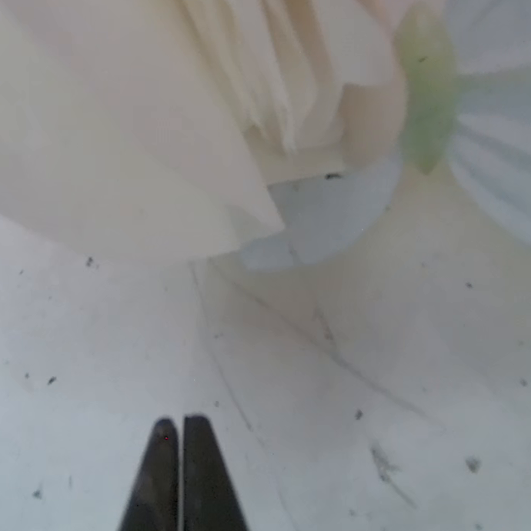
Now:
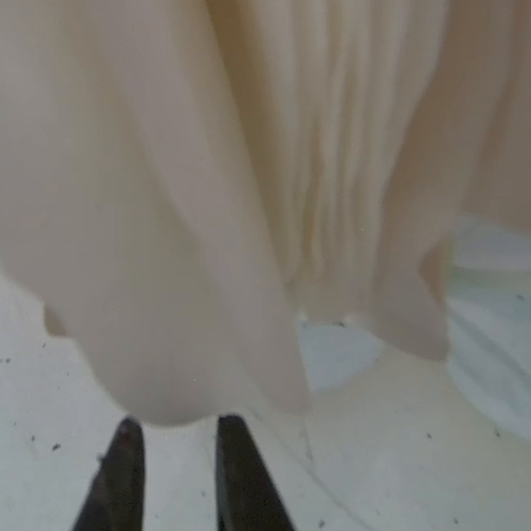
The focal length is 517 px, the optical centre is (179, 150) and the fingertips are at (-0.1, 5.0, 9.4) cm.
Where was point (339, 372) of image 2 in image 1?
[345, 233]
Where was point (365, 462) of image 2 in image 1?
[396, 332]
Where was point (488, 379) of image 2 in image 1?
[530, 202]
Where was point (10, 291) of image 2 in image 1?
out of view
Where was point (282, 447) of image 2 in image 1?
[294, 331]
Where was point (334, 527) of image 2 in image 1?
[374, 416]
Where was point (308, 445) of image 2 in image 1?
[325, 325]
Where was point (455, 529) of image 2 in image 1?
[526, 392]
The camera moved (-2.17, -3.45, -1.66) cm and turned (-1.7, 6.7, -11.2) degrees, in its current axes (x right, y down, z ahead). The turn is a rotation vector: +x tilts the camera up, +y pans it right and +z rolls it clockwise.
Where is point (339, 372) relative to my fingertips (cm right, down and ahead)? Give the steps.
In image 1: (345, 233)
Lens distortion: small, but non-square pixels can throw off triangulation
Depth by eye ≈ 13.2 cm
Right of the camera ≈ 4.1 cm
Down from the camera ≈ 5.3 cm
From the fingertips = (right, down, depth) − fingertips = (4.1, 5.3, 13.2) − (-0.1, 5.0, 9.4) = (4.2, 0.3, 3.8) cm
Between the fingers? no
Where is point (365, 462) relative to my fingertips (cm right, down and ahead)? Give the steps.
In image 1: (396, 332)
Lens distortion: small, but non-square pixels can throw off triangulation
Depth by eye ≈ 13.1 cm
Right of the camera ≈ 4.7 cm
Down from the camera ≈ 7.4 cm
From the fingertips = (right, down, depth) − fingertips = (4.7, 7.4, 13.1) − (-0.1, 5.0, 9.4) = (4.8, 2.4, 3.7) cm
Between the fingers? no
